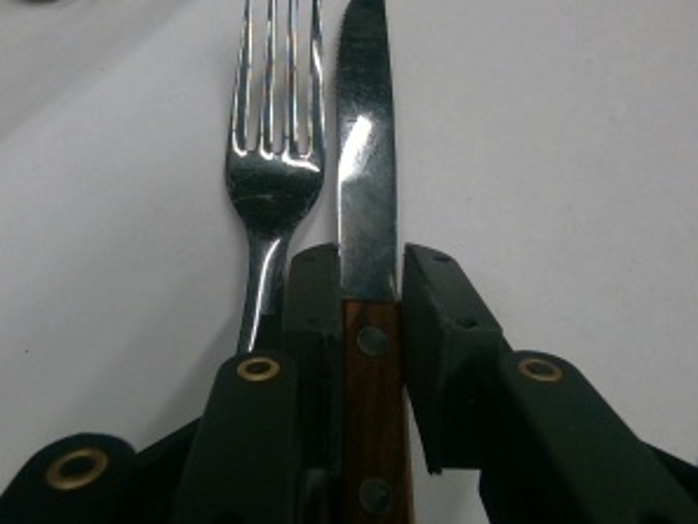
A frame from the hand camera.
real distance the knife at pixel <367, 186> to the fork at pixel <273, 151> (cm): 3.1
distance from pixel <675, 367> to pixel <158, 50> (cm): 15.0
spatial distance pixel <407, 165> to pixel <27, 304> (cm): 9.3
